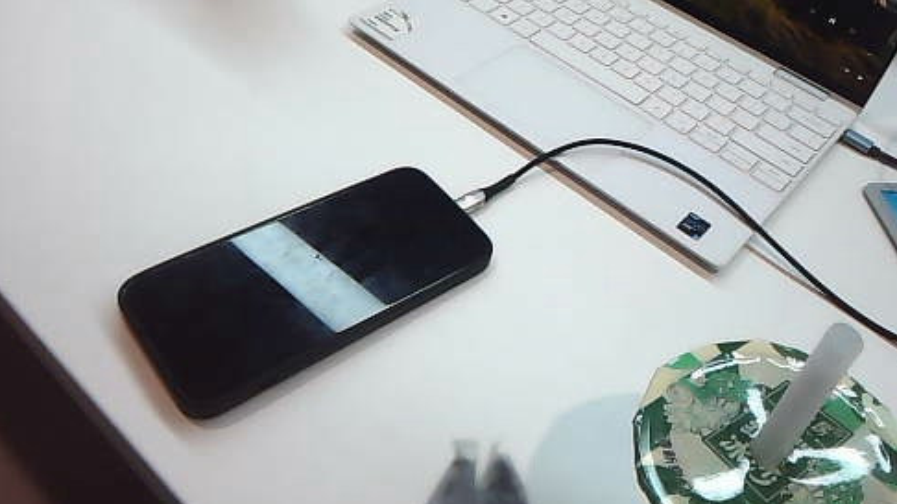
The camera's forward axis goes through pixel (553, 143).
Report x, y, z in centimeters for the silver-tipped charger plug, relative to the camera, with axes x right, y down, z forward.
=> (-4.4, 2.9, 46.5)
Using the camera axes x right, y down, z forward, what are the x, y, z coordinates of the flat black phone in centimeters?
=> (-11.6, 6.7, 39.5)
